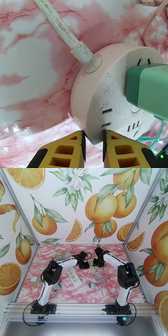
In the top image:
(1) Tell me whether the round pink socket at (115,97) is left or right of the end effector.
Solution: right
